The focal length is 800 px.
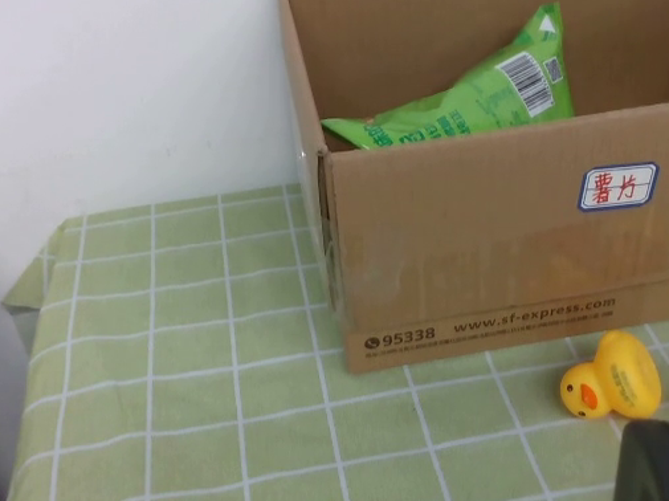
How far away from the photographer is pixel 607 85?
1.914 feet

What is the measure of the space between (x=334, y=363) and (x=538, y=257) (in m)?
0.137

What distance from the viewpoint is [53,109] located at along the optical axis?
22.57 inches

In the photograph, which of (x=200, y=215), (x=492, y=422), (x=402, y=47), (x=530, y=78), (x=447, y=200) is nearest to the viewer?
(x=447, y=200)

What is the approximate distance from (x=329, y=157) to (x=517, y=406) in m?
0.185

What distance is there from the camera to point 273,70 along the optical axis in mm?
577

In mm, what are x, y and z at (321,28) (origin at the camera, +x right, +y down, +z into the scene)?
(-8, -145, 529)

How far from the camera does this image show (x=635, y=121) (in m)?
0.370

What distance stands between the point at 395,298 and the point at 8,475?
0.557 m

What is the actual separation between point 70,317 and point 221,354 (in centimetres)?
10.9

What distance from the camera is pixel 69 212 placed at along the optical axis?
628 millimetres

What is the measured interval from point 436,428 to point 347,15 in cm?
27.0

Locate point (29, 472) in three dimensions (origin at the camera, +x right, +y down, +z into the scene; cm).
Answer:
(-16.1, 11.8, 43.1)

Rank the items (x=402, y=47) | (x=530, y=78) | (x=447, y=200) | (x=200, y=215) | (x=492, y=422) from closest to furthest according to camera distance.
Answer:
(x=447, y=200), (x=492, y=422), (x=530, y=78), (x=402, y=47), (x=200, y=215)

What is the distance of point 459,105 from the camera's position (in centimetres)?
47.3

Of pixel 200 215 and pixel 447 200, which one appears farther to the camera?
pixel 200 215

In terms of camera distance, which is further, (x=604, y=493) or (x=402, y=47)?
(x=402, y=47)

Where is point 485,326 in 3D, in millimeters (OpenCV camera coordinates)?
(87, 44, 457)

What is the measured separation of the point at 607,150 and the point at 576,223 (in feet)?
0.151

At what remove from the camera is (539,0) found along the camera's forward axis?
535 mm

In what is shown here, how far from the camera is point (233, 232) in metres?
0.589

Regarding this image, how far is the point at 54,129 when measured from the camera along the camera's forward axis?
1.913ft

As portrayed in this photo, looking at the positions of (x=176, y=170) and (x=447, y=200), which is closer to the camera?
(x=447, y=200)
